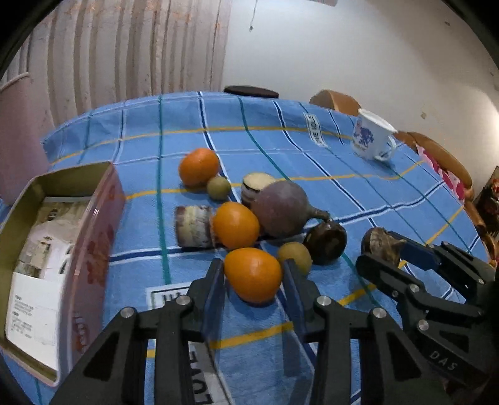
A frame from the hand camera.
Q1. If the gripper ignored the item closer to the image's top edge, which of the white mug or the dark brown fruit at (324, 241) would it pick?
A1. the dark brown fruit

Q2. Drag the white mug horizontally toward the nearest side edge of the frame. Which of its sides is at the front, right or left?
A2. right

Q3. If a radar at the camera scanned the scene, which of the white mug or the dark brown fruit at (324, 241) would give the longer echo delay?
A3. the white mug

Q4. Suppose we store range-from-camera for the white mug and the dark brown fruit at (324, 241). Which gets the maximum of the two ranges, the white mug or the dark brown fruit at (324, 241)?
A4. the white mug

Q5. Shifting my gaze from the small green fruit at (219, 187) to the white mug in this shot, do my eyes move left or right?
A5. right

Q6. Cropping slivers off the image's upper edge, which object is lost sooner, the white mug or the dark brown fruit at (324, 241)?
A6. the white mug

